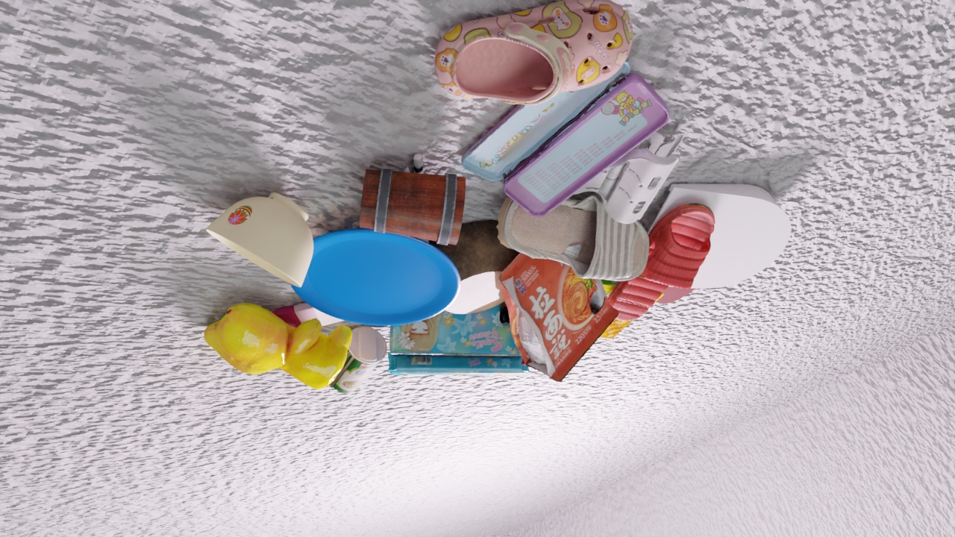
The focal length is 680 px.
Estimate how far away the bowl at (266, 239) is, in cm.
76.1
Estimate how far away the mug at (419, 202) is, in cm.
79.7
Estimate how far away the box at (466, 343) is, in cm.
109.9
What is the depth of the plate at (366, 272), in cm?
90.3
